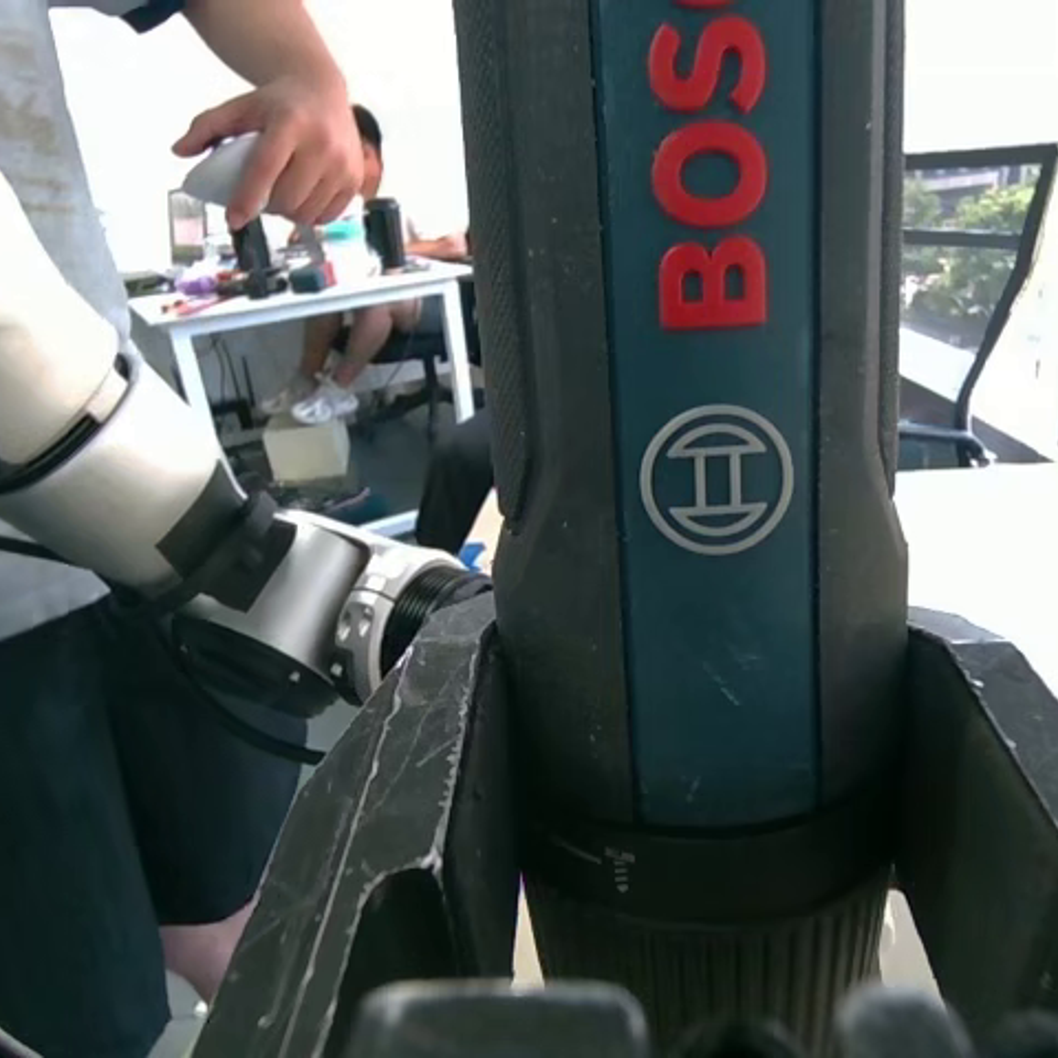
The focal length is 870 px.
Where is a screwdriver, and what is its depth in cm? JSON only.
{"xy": [688, 441], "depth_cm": 6.6}
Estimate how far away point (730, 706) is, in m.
0.072
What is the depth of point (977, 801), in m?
0.068
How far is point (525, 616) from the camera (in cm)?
7.4
